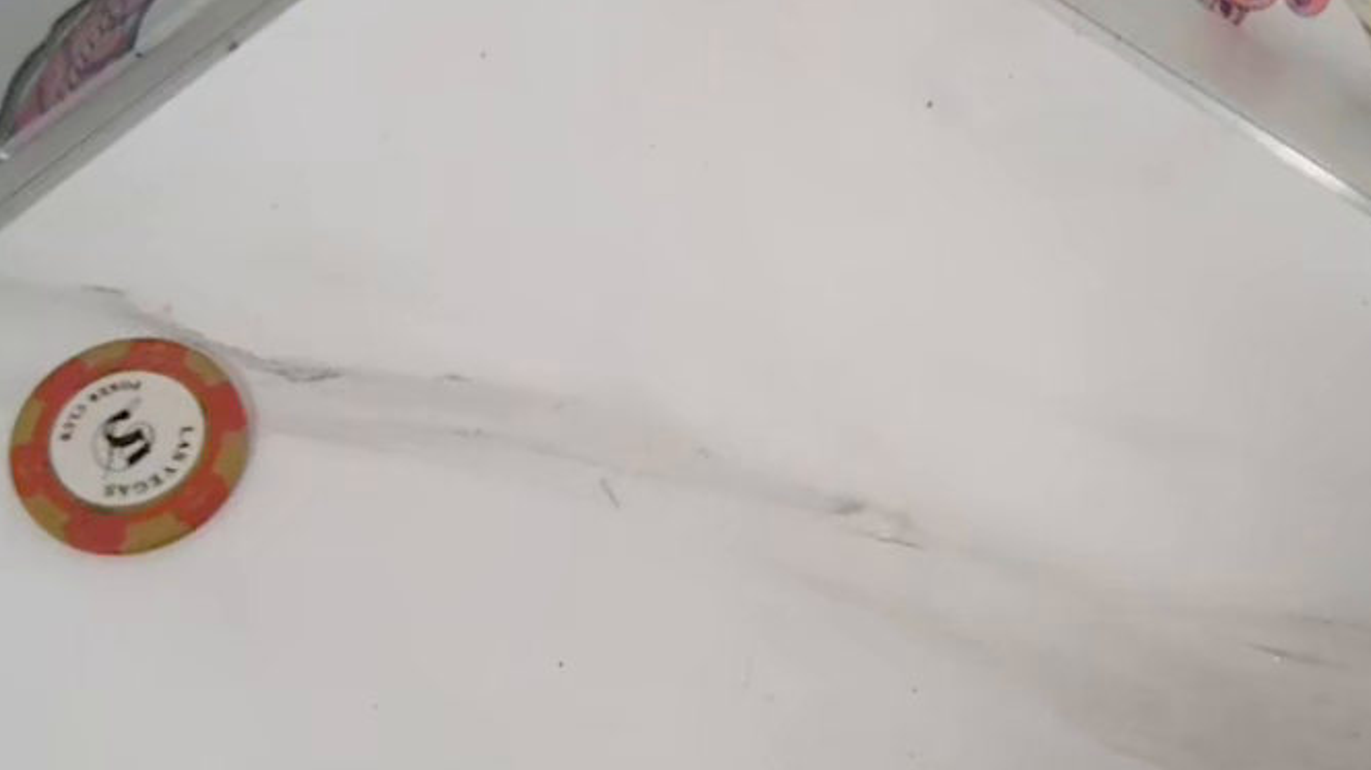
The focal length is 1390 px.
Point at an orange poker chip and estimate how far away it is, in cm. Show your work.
Pixel: (129, 442)
Edges: (26, 511), (237, 379)
Span in the image = √((237 − 26)² + (511 − 379)²) = 249 px
Physical span ≈ 4.1 cm
Depth = focal length × physical span ÷ span in the image = 1390 × 4.1 ÷ 249 = 22.9 cm
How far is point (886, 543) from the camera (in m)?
0.245
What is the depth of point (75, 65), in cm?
33.5
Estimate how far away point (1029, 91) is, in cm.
29.1
